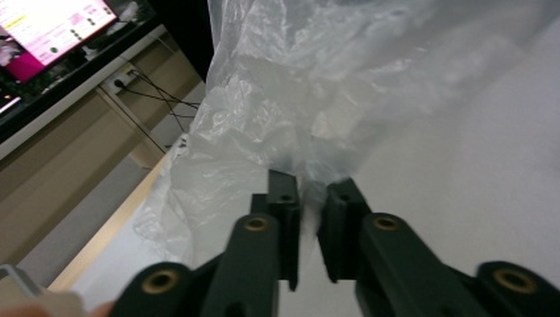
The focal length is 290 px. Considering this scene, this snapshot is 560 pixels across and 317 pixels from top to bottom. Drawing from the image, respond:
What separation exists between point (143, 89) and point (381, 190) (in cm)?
164.0

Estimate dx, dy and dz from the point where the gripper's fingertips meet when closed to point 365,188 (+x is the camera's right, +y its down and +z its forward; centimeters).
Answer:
(6.7, 1.9, 14.5)

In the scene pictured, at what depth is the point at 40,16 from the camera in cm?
142.8

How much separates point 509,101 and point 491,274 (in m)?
0.269

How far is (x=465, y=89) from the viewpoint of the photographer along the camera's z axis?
287mm

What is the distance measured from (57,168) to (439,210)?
1642mm

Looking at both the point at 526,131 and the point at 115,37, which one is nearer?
the point at 526,131

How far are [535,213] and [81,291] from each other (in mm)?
455

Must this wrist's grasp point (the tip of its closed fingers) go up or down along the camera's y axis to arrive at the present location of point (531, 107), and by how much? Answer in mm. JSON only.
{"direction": "up", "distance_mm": 51}

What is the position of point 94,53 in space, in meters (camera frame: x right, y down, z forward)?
(-1.130, -0.643, 1.732)

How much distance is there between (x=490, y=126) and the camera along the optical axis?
9.63 inches

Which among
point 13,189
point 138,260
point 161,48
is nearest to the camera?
point 138,260

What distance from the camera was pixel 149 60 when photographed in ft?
5.255

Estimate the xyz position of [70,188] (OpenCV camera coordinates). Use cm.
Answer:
(-103.4, 14.5, 140.5)

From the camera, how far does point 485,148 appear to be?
0.233m

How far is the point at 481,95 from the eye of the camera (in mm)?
272

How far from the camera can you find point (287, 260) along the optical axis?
0.082 meters

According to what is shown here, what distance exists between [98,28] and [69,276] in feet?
5.435

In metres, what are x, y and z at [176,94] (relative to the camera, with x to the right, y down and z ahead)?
(-0.627, -0.391, 1.731)

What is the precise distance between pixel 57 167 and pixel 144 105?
0.522 meters

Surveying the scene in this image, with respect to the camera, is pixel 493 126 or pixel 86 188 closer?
pixel 493 126

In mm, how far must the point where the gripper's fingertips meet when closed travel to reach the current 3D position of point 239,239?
55

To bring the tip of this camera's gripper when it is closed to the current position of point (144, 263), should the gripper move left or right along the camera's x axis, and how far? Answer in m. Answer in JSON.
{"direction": "left", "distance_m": 0.163}

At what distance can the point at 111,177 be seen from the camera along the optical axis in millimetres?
2372

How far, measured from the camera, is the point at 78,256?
42.6 centimetres

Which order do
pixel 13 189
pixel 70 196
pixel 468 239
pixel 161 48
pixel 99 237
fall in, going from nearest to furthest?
pixel 468 239 → pixel 99 237 → pixel 13 189 → pixel 70 196 → pixel 161 48
